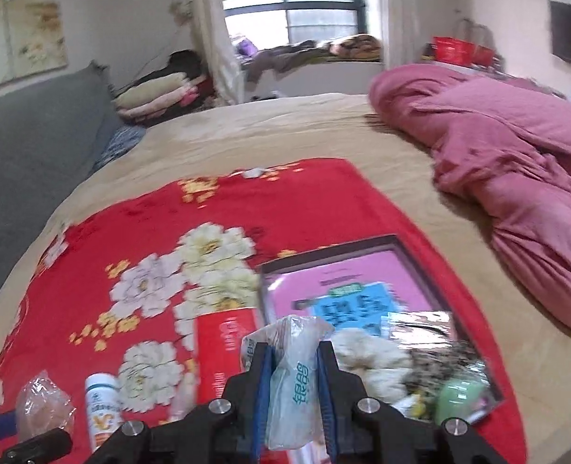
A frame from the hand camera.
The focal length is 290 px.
[request] please estimate depth for the point at (361, 130)
Measure in centimetres. Roughly is fine.
[reply] 102
[request] Need the closer of the point at (91, 256) and the point at (490, 389) to the camera.
[reply] point at (490, 389)
[request] Estimate how far from the lens the point at (396, 266) is. Measure in centimetres. Roughly is fine.
[reply] 42
